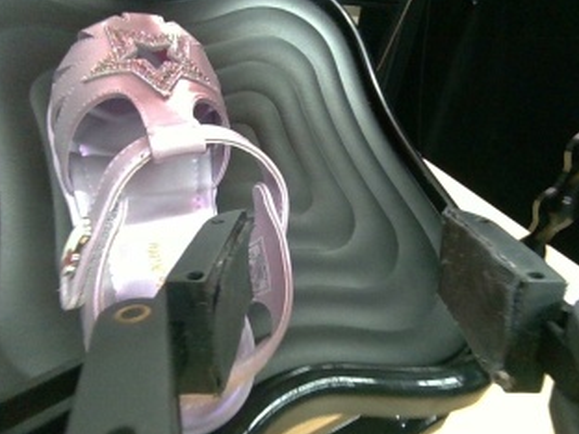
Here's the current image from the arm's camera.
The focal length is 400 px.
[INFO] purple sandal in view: yes
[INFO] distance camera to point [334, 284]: 20.3 cm
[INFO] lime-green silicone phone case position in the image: lime-green silicone phone case not found
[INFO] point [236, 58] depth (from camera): 25.3 cm
